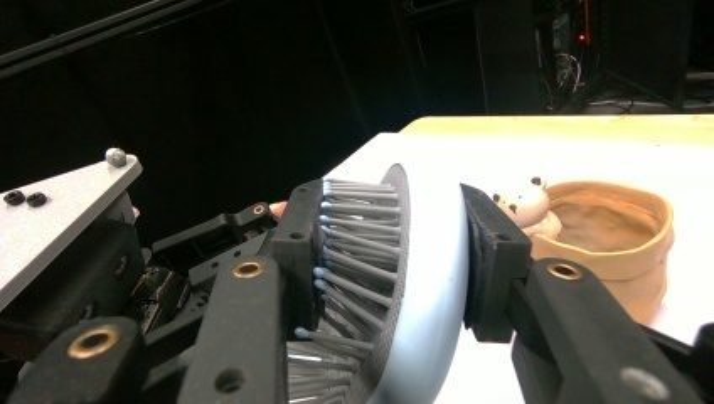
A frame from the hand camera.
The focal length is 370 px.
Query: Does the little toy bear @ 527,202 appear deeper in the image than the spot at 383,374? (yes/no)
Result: Yes
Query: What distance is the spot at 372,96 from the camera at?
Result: Somewhere near 152 centimeters.
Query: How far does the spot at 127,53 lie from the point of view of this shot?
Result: 95 centimeters from the camera.
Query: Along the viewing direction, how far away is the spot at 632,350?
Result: 5 centimeters from the camera.
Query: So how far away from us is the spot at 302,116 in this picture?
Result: It's about 132 centimeters away.
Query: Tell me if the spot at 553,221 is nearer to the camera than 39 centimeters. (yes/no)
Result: Yes
